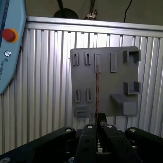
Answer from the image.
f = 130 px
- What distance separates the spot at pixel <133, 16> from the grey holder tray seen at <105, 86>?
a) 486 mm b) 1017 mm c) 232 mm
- b
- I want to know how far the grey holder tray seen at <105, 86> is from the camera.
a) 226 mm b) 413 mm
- b
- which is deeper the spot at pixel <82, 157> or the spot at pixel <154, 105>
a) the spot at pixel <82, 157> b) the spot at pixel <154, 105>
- b
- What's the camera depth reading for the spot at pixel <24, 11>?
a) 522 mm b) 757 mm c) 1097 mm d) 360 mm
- d
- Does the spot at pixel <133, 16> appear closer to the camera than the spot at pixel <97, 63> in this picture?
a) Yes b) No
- b
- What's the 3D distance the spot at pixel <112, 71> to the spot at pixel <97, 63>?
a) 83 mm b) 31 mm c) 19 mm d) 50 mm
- d
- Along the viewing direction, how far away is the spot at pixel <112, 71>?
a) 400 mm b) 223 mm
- a
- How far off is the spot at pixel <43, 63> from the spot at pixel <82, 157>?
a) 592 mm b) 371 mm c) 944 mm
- b
